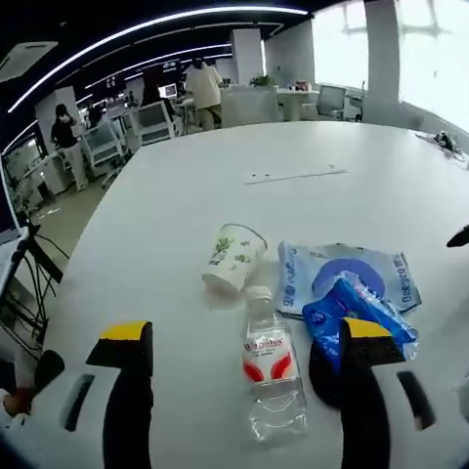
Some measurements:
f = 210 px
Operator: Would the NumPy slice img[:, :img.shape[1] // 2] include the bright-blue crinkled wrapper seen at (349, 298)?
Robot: no
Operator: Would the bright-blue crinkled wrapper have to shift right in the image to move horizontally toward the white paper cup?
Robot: no
